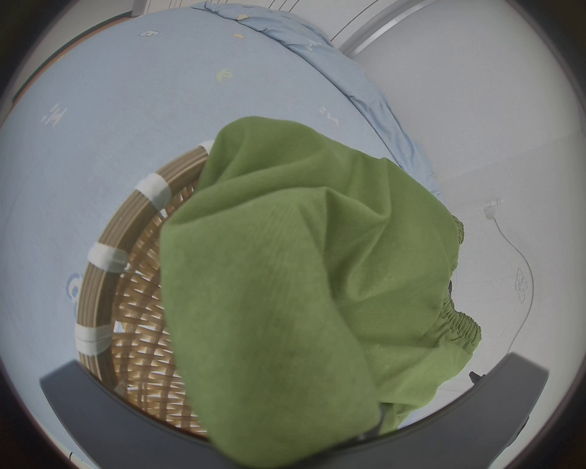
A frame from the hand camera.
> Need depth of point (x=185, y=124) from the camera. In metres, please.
0.116
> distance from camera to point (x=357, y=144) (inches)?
11.7
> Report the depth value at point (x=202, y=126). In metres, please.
0.126
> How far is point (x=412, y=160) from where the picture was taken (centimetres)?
45.8
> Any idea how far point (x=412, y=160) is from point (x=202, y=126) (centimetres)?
64.5
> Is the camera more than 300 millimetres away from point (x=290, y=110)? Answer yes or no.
no
